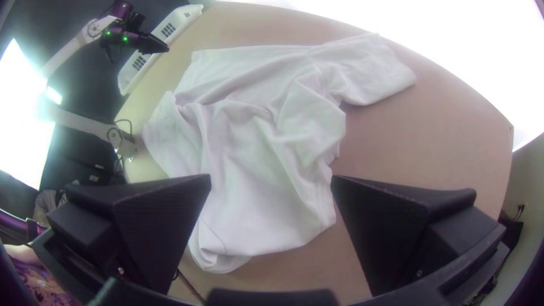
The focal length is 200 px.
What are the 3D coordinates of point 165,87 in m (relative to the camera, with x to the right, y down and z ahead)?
(-0.364, -0.144, 0.579)

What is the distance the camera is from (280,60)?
45.2cm

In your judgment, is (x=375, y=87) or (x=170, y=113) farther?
(x=170, y=113)

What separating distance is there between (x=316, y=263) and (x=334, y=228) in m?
0.071

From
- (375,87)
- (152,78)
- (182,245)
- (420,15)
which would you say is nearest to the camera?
(182,245)

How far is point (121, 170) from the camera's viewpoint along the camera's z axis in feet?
1.646

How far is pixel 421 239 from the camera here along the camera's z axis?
0.038m

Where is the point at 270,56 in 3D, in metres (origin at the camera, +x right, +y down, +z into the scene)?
(-0.006, -0.188, 0.474)

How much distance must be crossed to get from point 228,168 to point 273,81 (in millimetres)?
216

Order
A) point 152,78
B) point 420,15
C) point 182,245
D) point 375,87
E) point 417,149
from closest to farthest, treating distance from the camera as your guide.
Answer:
point 182,245 < point 417,149 < point 375,87 < point 420,15 < point 152,78

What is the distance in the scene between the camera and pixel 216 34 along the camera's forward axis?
23.74 inches

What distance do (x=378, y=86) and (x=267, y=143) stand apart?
0.247 meters

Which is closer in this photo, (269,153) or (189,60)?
(269,153)

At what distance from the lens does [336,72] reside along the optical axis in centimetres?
35.8

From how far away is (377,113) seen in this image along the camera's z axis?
33.8 centimetres

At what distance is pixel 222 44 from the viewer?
565 millimetres

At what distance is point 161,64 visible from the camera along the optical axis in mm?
654

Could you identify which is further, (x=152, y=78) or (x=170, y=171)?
(x=152, y=78)

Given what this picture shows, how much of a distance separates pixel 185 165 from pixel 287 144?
26.0 cm

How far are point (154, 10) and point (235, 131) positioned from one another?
4.977 ft

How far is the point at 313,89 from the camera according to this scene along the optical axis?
0.348 metres

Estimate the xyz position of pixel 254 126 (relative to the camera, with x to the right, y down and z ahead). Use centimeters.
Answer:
(-3.7, -0.8, 39.6)

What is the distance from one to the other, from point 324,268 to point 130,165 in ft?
2.007
